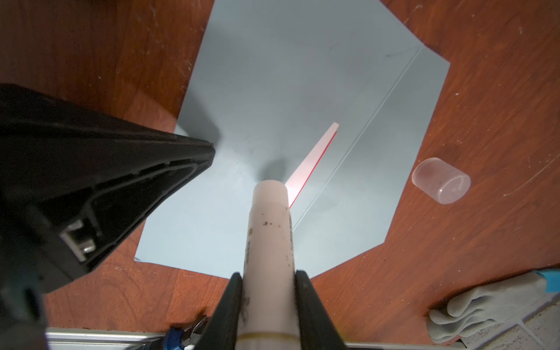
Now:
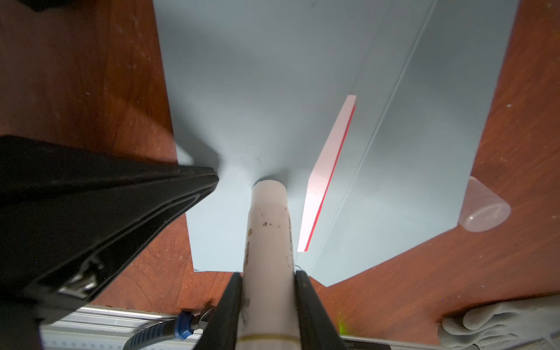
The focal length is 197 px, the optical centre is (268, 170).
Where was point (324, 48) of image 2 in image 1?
[314, 41]
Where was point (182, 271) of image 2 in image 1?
[175, 275]
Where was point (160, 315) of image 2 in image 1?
[145, 335]
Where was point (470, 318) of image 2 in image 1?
[453, 306]
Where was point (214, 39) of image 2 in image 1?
[223, 30]
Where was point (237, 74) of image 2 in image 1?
[241, 62]
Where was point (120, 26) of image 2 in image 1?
[139, 16]
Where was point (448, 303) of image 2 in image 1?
[432, 293]
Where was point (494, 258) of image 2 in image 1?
[465, 239]
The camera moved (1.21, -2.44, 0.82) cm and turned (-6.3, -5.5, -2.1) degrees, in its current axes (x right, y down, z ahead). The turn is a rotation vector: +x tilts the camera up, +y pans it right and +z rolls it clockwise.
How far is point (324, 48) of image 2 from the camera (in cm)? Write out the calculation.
In image 1: (314, 41)
Lens distortion: small, but non-square pixels can throw off triangulation
Depth ≈ 8.7 cm
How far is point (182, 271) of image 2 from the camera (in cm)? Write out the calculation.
In image 1: (175, 275)
Lens distortion: small, but non-square pixels can throw off triangulation
Depth ≈ 18.7 cm
